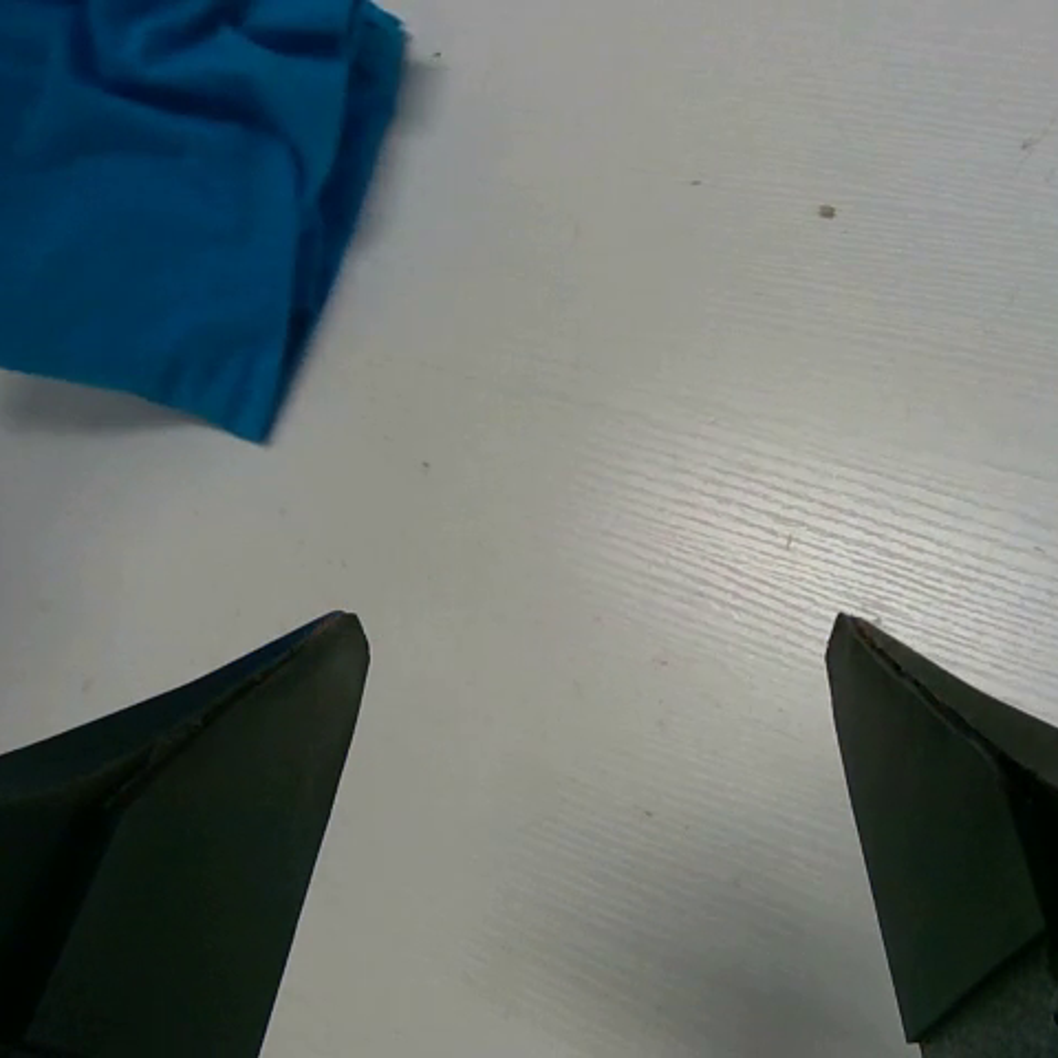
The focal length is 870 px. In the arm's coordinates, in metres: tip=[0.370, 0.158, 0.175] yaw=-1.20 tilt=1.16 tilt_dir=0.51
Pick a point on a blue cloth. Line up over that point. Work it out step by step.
Blue cloth: at (148, 166)
Going straight down, the gripper lands at: (750, 702)
Gap right in the picture ≈ -0.223 m
Gap up in the picture ≈ 0.207 m
Picture right, in the arm's axes = (cos(yaw), sin(yaw)) = (cos(-1.20), sin(-1.20)) = (0.362, -0.932)
Picture up, in the arm's axes = (-sin(yaw), cos(yaw)) = (0.932, 0.362)
Move = gap right · picture right + gap up · picture up = -0.223 · (0.362, -0.932) + 0.207 · (0.932, 0.362) = (0.112, 0.283) m
Target = tip + move = (0.370, 0.158) + (0.112, 0.283) = (0.482, 0.441) m
Distance to move = √(0.112² + 0.283²) = 0.304 m
Lined up to begin with (within 0.02 m)? 0.304 ≥ 0.02, so no
